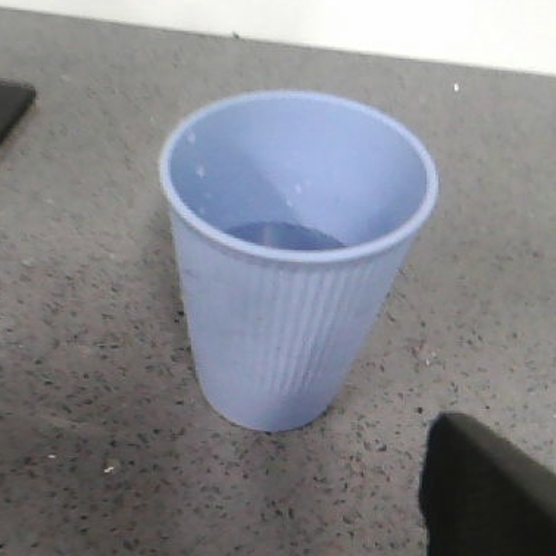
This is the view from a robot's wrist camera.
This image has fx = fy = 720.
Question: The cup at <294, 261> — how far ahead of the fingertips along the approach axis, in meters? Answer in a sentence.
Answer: Ignoring sideways offset, the cup at <294, 261> is ahead of the fingertips along the gripper's pointing direction by 0.078 meters.

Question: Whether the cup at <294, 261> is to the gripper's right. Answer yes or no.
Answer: Yes.

